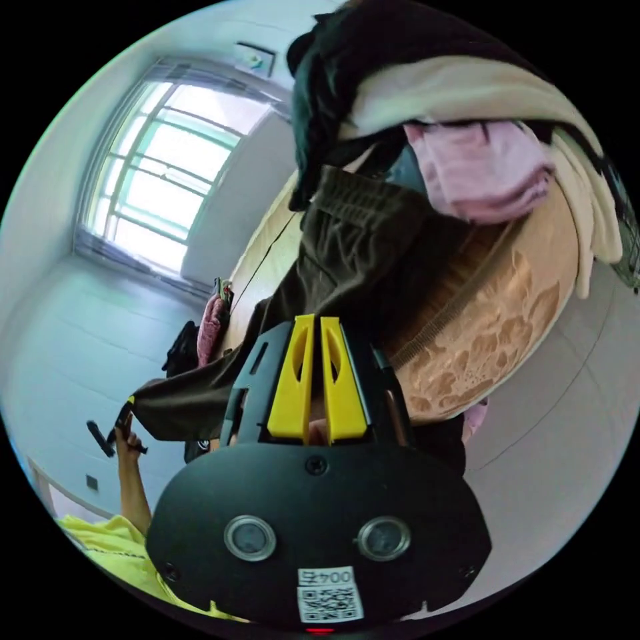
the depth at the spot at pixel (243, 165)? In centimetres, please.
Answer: 145.9
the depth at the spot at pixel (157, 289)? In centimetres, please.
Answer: 188.1
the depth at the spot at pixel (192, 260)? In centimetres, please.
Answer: 199.3
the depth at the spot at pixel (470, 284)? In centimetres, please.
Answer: 14.0
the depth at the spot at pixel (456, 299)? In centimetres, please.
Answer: 14.9
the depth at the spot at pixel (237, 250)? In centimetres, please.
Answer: 209.7
